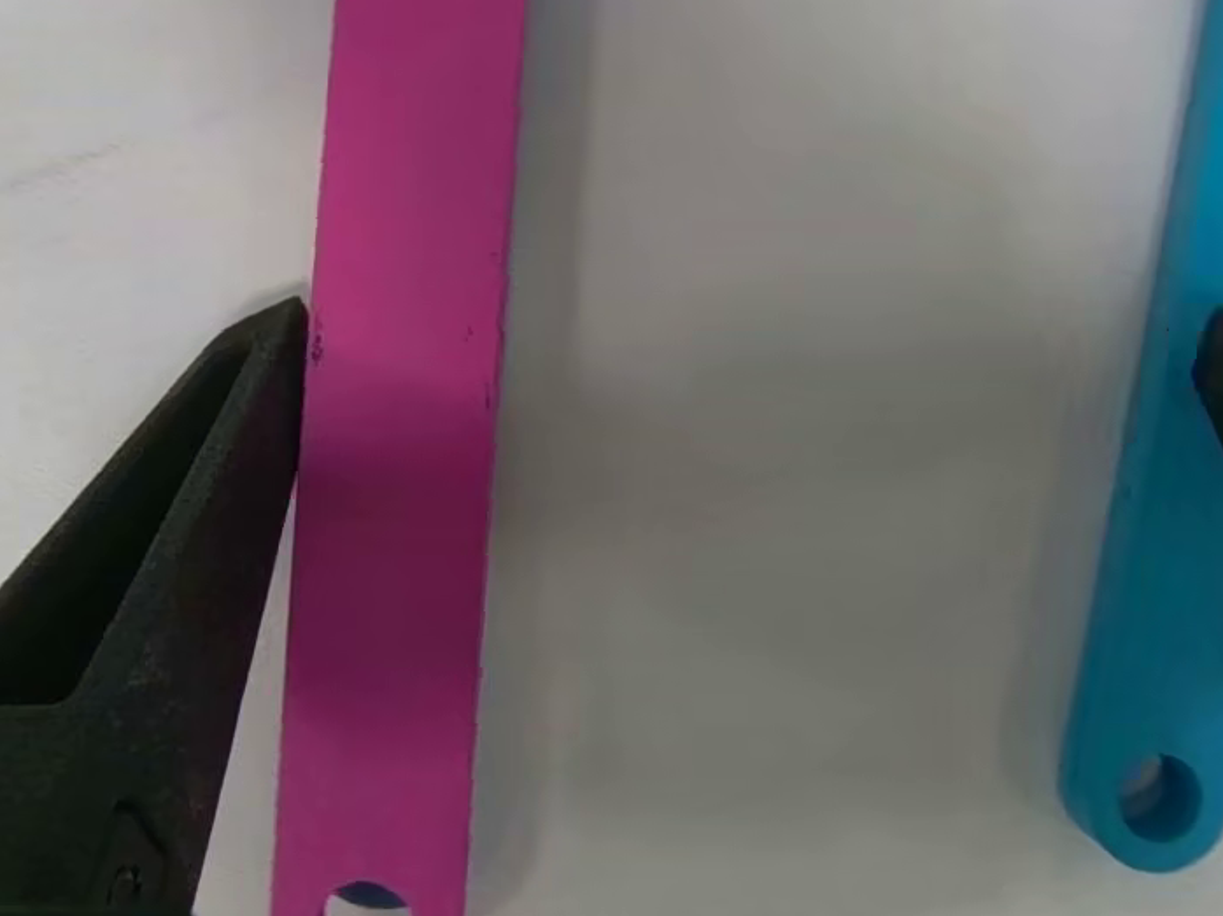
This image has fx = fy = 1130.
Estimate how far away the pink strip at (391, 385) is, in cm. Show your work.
Physical size ≈ 2.0 cm
Opposite edges: (304, 380), (500, 393)
Size in the image = √((500 − 304)² + (393 − 380)²) = 196 px
Depth = focal length × physical size ÷ size in the image = 1130 × 2.0 ÷ 196 = 11.5 cm
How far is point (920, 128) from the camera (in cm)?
13.3
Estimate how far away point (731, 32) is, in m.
0.132
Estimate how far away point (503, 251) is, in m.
0.119
